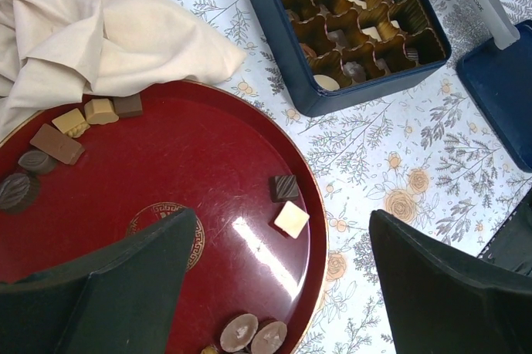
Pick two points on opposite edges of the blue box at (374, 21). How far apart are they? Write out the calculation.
Actual size: about 19.2 cm
Edges: (273, 53), (430, 4)
Apparent size = sqrt((430 - 273)^2 + (53 - 4)^2) = 164 px
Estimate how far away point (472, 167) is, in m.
0.419
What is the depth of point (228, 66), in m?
0.336
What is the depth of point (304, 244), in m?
0.333
